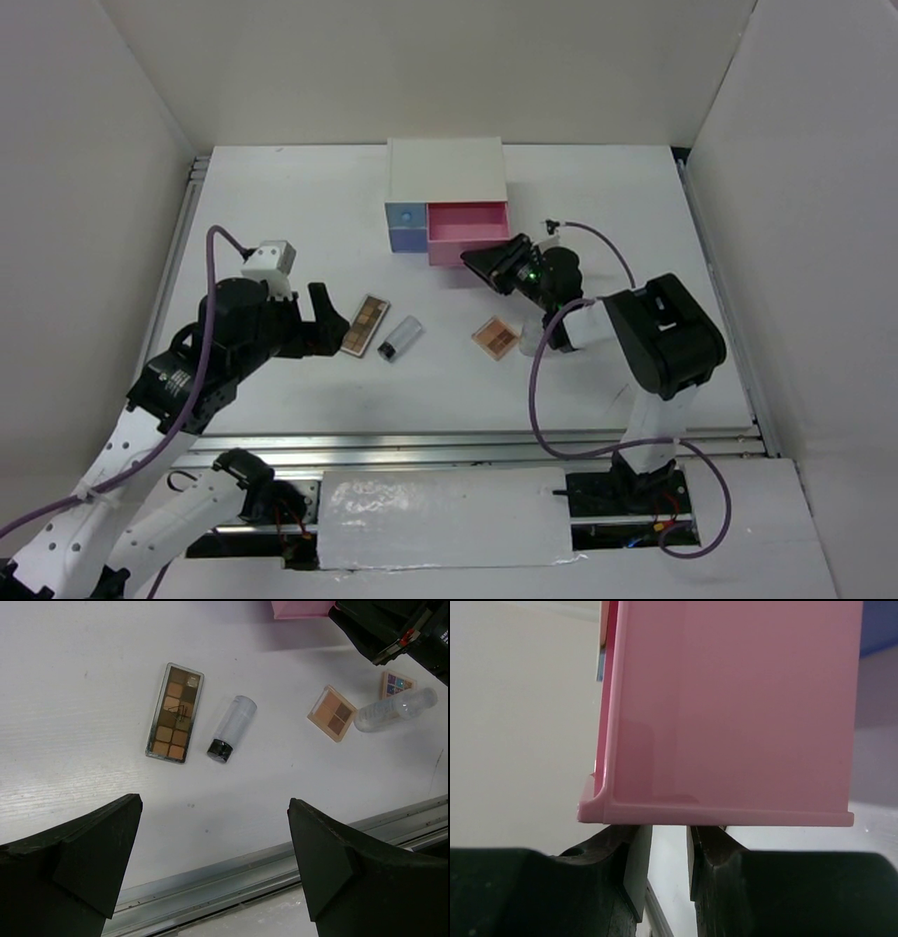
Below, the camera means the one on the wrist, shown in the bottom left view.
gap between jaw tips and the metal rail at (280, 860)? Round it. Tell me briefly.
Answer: Measured from the fingertips, the metal rail at (280, 860) is 29 centimeters away.
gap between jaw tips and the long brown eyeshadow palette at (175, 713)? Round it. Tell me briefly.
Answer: Measured from the fingertips, the long brown eyeshadow palette at (175, 713) is 24 centimeters away.
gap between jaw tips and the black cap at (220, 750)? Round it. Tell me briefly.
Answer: Measured from the fingertips, the black cap at (220, 750) is 21 centimeters away.
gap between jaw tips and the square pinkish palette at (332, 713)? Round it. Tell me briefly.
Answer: Measured from the fingertips, the square pinkish palette at (332, 713) is 36 centimeters away.
